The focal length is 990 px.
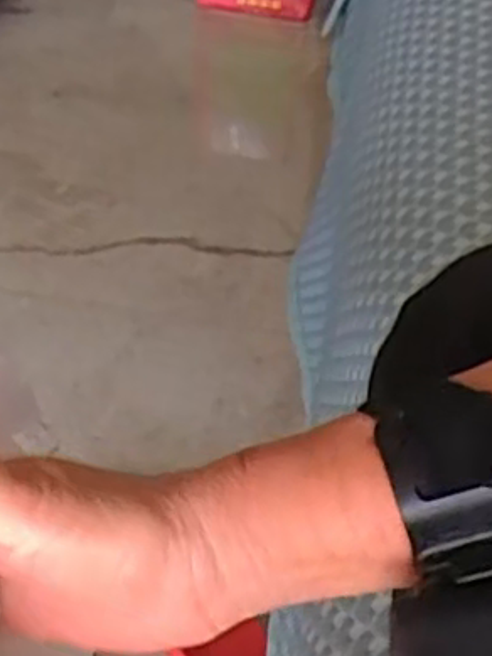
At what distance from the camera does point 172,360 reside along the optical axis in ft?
3.533

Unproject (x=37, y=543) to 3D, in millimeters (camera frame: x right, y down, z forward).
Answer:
(-57, 59, 263)

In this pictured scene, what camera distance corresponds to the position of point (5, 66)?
1501 mm

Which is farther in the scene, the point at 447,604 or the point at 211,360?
the point at 211,360

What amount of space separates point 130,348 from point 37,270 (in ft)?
0.557

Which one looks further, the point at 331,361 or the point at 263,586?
the point at 331,361

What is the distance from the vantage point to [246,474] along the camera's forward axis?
28.4cm

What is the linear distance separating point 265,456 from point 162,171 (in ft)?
3.566

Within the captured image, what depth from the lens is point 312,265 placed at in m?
0.907

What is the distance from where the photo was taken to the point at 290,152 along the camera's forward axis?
1.483 m

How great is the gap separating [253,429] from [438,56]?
1.329 ft

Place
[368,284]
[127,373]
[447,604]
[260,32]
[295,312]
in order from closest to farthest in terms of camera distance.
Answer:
[447,604]
[368,284]
[295,312]
[127,373]
[260,32]

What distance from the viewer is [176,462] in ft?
3.121

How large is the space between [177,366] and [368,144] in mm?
397

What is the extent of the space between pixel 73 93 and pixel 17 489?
1285mm

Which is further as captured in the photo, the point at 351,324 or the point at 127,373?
the point at 127,373

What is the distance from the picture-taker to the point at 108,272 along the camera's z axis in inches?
45.92

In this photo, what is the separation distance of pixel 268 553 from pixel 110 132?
46.80 inches

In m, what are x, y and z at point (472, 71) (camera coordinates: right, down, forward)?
(0.163, -0.185, 0.746)

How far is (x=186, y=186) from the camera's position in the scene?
1.324 m

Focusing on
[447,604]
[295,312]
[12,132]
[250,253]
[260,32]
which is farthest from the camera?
[260,32]

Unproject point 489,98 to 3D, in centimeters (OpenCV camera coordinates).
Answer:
(16.7, -15.7, 70.7)

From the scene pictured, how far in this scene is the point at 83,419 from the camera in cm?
97.9
